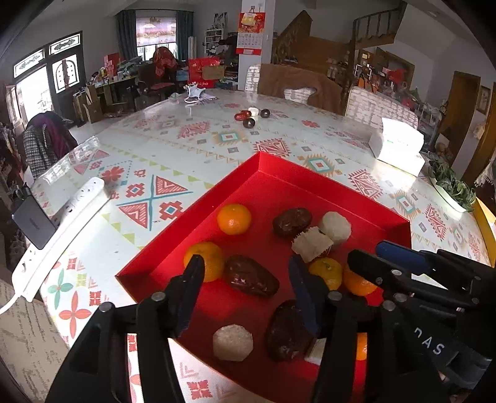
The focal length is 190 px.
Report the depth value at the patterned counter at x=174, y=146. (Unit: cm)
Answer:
about 32.5 cm
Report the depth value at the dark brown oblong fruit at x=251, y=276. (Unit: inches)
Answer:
about 5.4 in
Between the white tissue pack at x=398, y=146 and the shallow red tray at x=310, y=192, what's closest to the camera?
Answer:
the shallow red tray
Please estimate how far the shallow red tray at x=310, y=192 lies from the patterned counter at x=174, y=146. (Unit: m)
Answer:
about 0.254 m
